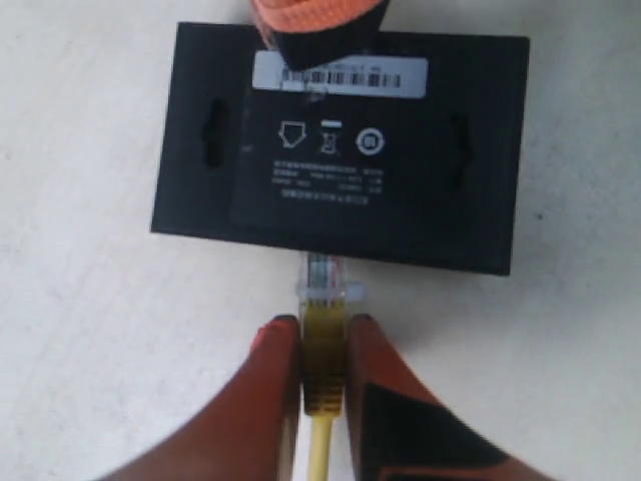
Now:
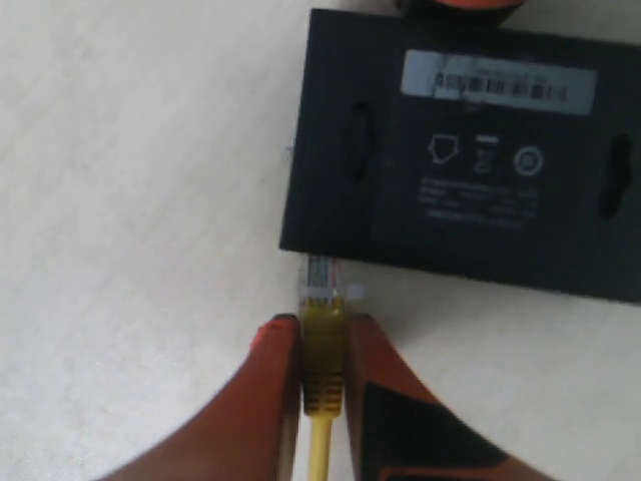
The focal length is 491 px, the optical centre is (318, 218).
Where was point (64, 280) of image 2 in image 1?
[17, 359]
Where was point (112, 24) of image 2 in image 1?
[38, 132]
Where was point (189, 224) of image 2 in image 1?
[116, 293]
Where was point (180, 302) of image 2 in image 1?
[116, 367]
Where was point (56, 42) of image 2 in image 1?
out of view
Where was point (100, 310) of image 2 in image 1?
[49, 384]
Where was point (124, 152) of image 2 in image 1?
[56, 237]
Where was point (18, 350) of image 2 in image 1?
out of view
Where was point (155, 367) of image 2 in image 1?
[101, 433]
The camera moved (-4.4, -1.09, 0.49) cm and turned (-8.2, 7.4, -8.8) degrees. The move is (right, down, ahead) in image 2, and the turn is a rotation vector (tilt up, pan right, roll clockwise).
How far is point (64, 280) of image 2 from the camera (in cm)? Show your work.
Same point in image 1: (17, 359)
Lens distortion: small
Corrected for the turn = (17, 359) rotated by (8.2, -7.4, 8.8) degrees = (-83, 240)
Shift in x = -83 − 64 = -147 px
Pixels from centre = -83 − 318 = -401 px
Depth = (focal length × move right − pixels from centre × move ahead) / shift = (491 × (-4.4) − (-401) × 0.49) / (-147) = (-2160.4 − (-196.49)) / (-147) = -1963.91 / (-147) = 13.4 cm
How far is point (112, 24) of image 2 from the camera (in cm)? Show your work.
Same point in image 1: (38, 132)
Lens distortion: small
Corrected for the turn = (38, 132) rotated by (8.2, -7.4, 8.8) degrees = (-44, -8)
Shift in x = -44 − 112 = -156 px
Pixels from centre = -44 − 318 = -362 px
Depth = (focal length × move right − pixels from centre × move ahead) / shift = (491 × (-4.4) − (-362) × 0.49) / (-156) = (-2160.4 − (-177.38)) / (-156) = -1983.02 / (-156) = 12.7 cm
